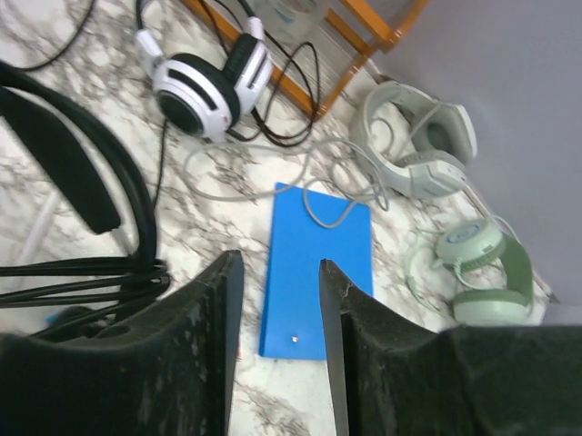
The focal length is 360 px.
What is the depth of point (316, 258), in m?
0.487
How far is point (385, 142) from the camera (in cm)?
60.3
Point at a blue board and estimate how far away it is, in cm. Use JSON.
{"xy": [302, 242], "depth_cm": 48.4}
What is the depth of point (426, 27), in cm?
53.1
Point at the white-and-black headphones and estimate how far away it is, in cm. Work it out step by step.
Pixel: (203, 99)
Edges: (145, 70), (272, 70)
Span in pixels = 272 - 145 = 127 px
Physical span ≈ 14.6 cm
Depth = focal length * physical span / span in pixels = 360 * 14.6 / 127 = 41.4 cm
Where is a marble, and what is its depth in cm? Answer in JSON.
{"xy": [282, 395], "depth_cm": 44.0}
